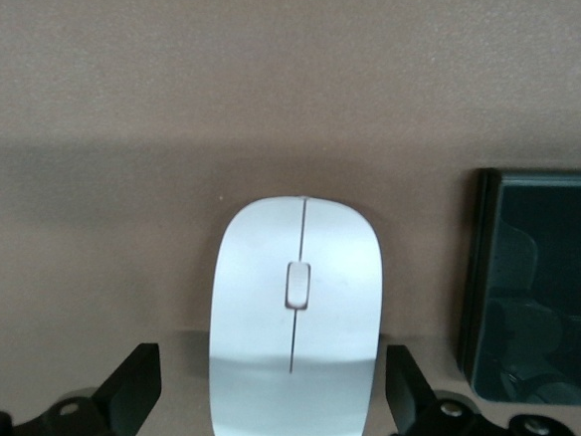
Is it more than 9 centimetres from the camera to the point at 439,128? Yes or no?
Yes.

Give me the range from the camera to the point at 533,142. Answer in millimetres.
128 millimetres.

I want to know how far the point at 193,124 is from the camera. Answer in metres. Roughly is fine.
0.13 metres.

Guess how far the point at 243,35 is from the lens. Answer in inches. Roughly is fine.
5 inches.

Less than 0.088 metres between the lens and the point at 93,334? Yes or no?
No.

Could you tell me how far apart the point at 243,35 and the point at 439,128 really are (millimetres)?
72 millimetres.

